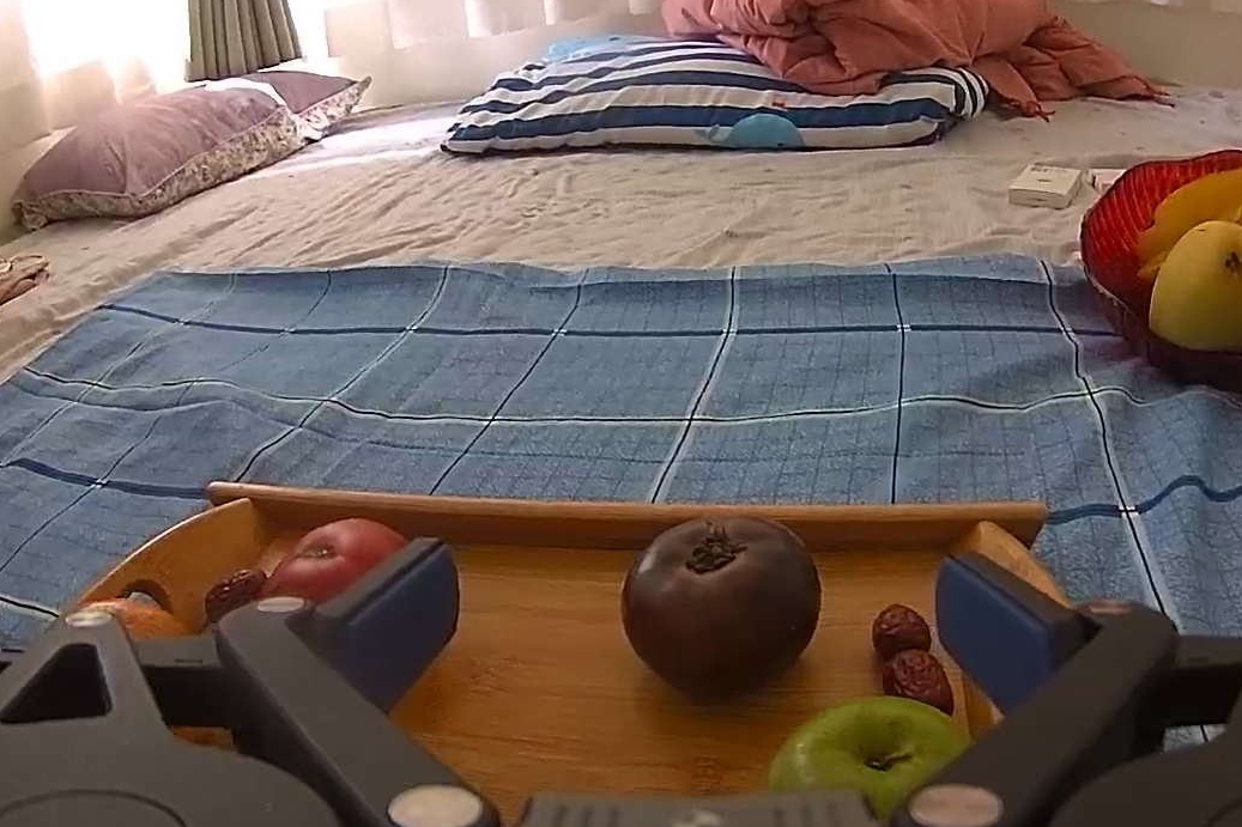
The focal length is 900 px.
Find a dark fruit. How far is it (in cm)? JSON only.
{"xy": [720, 600], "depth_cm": 26.1}
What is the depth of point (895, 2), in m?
1.052
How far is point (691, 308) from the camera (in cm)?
57.7
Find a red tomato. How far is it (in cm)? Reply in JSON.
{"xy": [334, 551], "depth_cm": 29.0}
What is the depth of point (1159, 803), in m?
0.053
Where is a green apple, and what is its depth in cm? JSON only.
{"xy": [886, 746], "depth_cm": 18.8}
